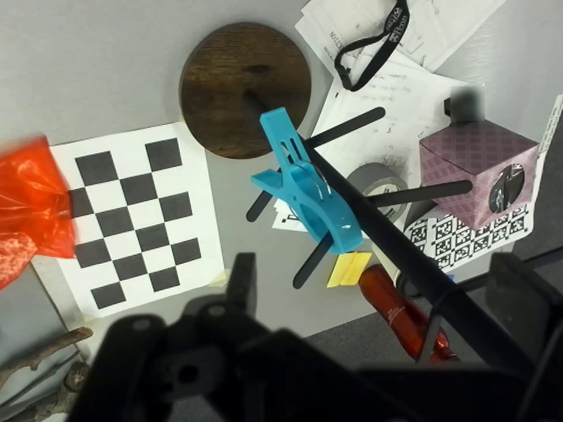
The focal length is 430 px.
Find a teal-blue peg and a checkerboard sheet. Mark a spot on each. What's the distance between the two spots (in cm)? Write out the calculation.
Teal-blue peg: at (309, 193), depth ≈ 31.8 cm
Checkerboard sheet: at (138, 220), depth ≈ 57.6 cm
Offset in the image plane ≈ 21.7 cm
Depth offset = 57.6 − 31.8 = 25.8 cm
Total distance = √(offset in the image plane² + depth offset²) = √(21.7² + 25.8²) = 33.7 cm
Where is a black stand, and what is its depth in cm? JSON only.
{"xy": [379, 223], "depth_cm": 30.0}
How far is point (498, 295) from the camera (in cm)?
15.1
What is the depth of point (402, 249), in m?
0.28
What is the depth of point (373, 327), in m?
2.27
